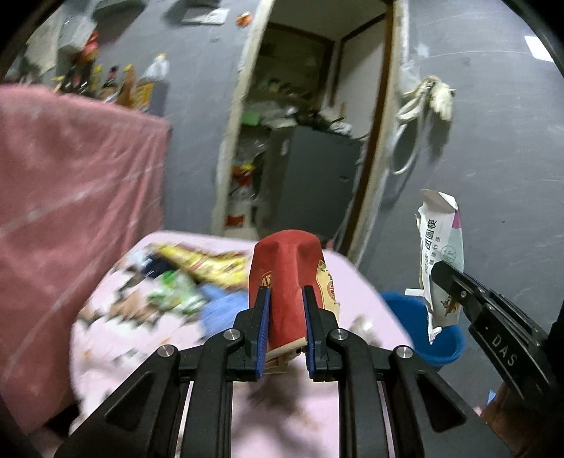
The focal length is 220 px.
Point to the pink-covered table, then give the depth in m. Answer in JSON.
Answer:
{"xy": [356, 292], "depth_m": 0.357}

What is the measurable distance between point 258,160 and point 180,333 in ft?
5.572

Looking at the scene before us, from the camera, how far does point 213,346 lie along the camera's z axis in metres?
0.067

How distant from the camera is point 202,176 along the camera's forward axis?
76.0 cm

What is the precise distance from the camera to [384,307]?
32.4cm

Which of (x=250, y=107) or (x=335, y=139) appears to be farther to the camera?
(x=250, y=107)

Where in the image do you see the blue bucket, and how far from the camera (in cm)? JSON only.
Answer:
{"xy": [444, 344], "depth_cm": 38.0}

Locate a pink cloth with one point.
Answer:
(71,183)

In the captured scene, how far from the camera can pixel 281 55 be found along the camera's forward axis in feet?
5.208

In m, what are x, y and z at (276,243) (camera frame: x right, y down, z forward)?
(-0.004, 0.004, 0.130)

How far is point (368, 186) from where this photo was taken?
39.82 inches

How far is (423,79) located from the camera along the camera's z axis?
0.659m

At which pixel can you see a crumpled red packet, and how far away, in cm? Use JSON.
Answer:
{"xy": [287, 268], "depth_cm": 11.4}

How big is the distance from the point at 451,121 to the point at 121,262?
1182 mm

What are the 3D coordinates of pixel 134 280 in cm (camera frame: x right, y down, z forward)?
(-21.5, 6.2, 25.5)

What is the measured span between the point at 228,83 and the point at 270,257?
798mm

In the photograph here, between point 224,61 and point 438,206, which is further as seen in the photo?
point 224,61

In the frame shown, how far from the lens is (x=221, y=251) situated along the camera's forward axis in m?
0.402

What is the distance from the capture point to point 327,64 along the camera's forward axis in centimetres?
165.6

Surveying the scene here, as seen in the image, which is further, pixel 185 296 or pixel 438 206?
pixel 185 296

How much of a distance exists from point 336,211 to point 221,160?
34.61 inches

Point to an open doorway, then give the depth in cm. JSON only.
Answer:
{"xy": [303, 141], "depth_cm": 115.8}
